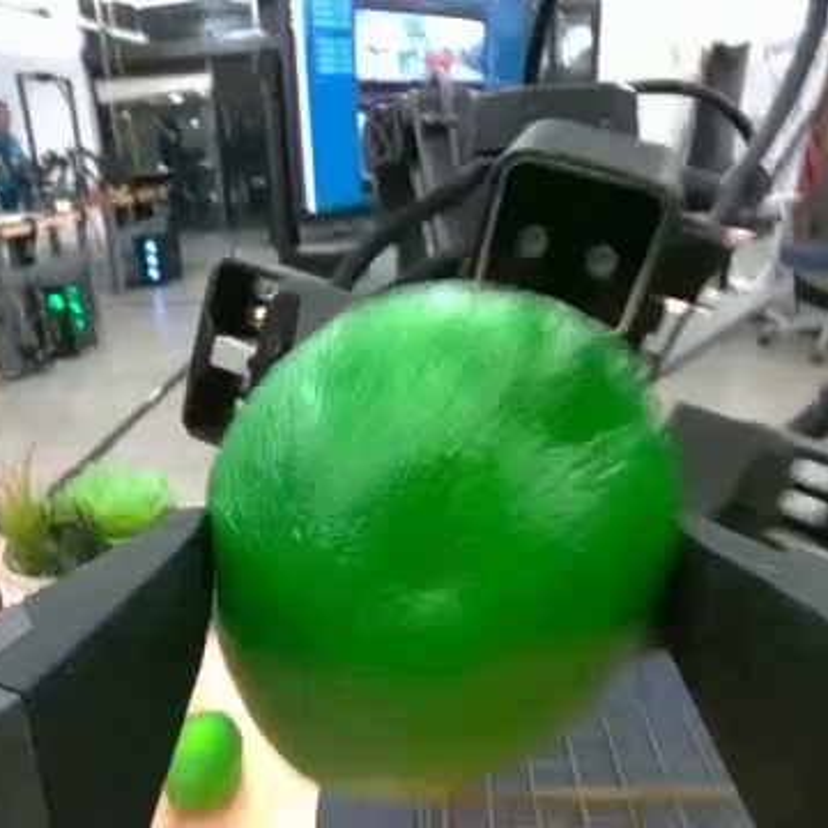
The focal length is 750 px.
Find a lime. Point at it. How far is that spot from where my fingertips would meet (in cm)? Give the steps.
Where the fingertips would meet: pixel (426, 551), depth ≈ 11.0 cm
Lime: pixel (447, 484), depth ≈ 8.3 cm
Forward = object depth - fingertip depth = 8.3 - 11.0 = -2.7 cm
Right of the fingertips ≈ 0.0 cm
Down from the fingertips ≈ -1.2 cm
Total distance = √(forward² + right² + down²) = √((-2.7)² + 0.0² + (-1.2)²) = 3.0 cm
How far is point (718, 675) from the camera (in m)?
0.088
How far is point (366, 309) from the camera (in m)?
0.097
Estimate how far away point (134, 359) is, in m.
4.708
